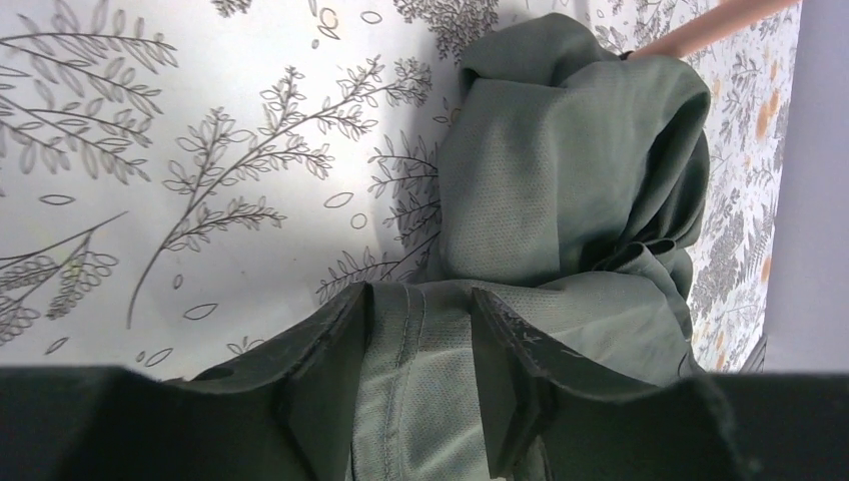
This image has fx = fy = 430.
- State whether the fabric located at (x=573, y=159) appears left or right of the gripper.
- Right.
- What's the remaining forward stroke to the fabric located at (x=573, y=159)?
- 4.6 cm.
